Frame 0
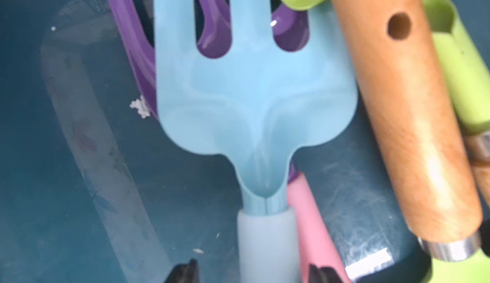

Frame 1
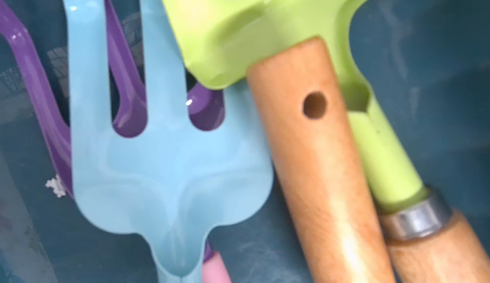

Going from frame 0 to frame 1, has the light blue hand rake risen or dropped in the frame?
Dropped.
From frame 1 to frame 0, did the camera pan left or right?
Left.
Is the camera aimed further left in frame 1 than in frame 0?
No.
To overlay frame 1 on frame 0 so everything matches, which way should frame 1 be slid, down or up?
Up.
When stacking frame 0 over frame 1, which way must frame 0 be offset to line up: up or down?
Down.
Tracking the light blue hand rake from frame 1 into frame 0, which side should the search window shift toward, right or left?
Right.
